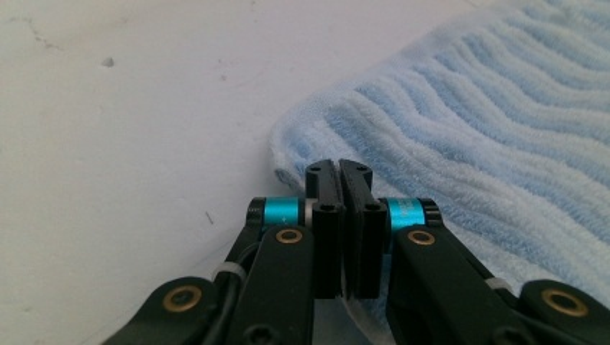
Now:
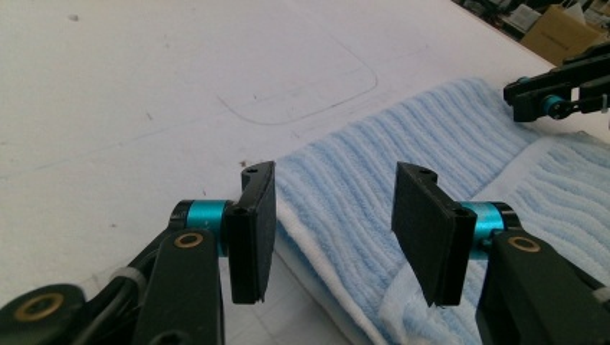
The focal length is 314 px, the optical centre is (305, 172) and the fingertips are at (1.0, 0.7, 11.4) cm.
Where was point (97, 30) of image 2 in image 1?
[135, 75]
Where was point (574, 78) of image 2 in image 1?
out of view
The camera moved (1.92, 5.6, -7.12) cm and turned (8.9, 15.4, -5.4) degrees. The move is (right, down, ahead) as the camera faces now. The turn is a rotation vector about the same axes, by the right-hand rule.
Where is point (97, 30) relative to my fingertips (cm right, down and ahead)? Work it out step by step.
In image 1: (135, 75)
Lens distortion: small
Without the rotation = (135, 75) rotated by (-8.9, -15.4, 5.4) degrees = (26, 90)
Parallax in x = 26 − 97 = -71 px
Pixels from centre = 26 − 305 = -279 px
Depth = (focal length × move right − pixels from centre × move ahead) / parallax = (314 × 1.92 − (-279) × (-7.12)) / (-71) = (602.88 − 1986.48) / (-71) = -1383.6 / (-71) = 19.5 cm
Right of the camera ≈ -13.1 cm
Down from the camera ≈ -9.0 cm
From the fingertips = (right, down, depth) − fingertips = (-13.1, -9.0, 19.5) − (1.0, 0.7, 11.4) = (-14.1, -9.7, 8.1) cm
Between the fingers? no
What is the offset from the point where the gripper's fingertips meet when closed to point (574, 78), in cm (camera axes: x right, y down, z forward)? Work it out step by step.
In image 1: out of view, so can't triangulate
Depth by eye ≈ 25.5 cm
Right of the camera ≈ 22.2 cm
Down from the camera ≈ -7.8 cm
From the fingertips = (right, down, depth) − fingertips = (22.2, -7.8, 25.5) − (1.0, 0.7, 11.4) = (21.2, -8.5, 14.1) cm
Between the fingers? no
